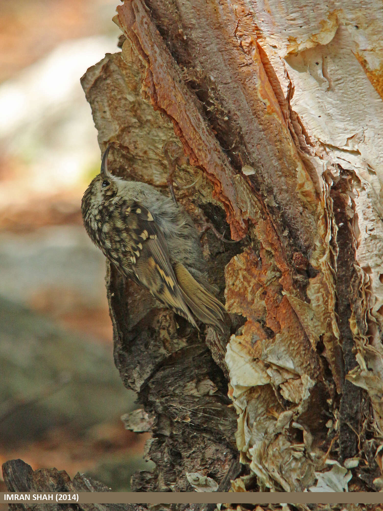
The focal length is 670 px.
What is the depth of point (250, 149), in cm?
29.4
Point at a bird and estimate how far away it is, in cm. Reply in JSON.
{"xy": [151, 244], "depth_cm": 37.1}
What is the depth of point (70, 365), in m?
0.501
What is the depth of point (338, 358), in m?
0.278
